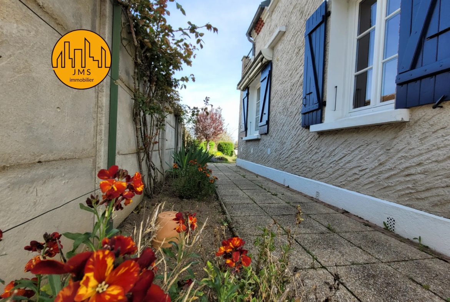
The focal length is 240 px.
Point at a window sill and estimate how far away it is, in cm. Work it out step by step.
Position in the image: (364, 120)
Edge pixels: (309, 129), (408, 113)
Span in the image = sqrt((408 - 309)**2 + (129 - 113)**2) = 100 px
True span ~ 79.7 cm
Distance = focal length * true span / span in the image = 240 * 79.7 / 100 = 191.3 cm
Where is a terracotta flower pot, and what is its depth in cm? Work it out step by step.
Position in the image: (165, 230)
Edge pixels: (162, 247), (170, 211)
Span in the image = sqrt((170 - 162)**2 + (247 - 211)**2) = 37 px
True span ~ 23.5 cm
Distance = focal length * true span / span in the image = 240 * 23.5 / 37 = 152.4 cm
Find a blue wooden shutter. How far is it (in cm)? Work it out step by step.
Position in the image: (265, 98)
Edge pixels: (262, 134), (269, 61)
Span in the image = sqrt((269 - 262)**2 + (134 - 61)**2) = 73 px
True span ~ 128.4 cm
Distance = focal length * true span / span in the image = 240 * 128.4 / 73 = 422.1 cm
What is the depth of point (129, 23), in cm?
167.6
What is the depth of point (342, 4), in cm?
238.9
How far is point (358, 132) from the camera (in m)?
2.091
